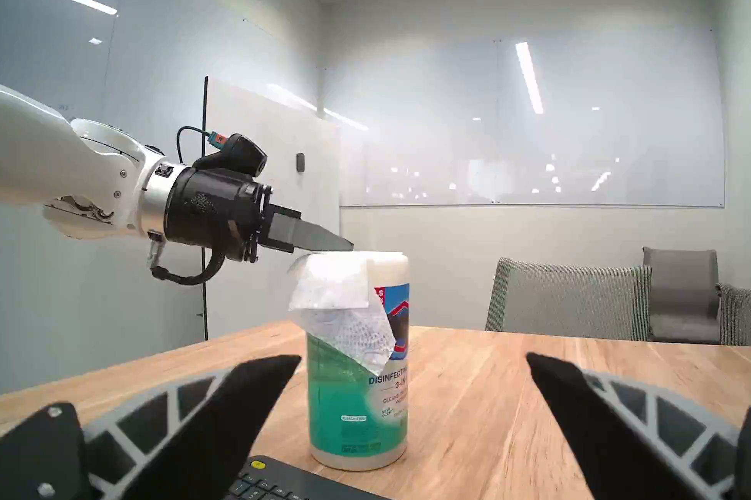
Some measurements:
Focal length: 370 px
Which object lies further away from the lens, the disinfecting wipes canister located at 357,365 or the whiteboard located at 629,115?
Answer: The whiteboard.
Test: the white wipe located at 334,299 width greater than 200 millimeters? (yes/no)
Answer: No.
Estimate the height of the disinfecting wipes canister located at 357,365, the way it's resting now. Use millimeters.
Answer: 211 millimeters.
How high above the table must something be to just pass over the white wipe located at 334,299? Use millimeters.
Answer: 208 millimeters.
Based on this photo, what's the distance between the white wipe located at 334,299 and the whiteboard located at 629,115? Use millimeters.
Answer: 2664 millimeters.
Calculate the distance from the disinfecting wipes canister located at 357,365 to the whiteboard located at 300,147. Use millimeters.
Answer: 2421 millimeters.
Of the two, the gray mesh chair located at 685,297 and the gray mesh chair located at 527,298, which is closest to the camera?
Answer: The gray mesh chair located at 527,298.
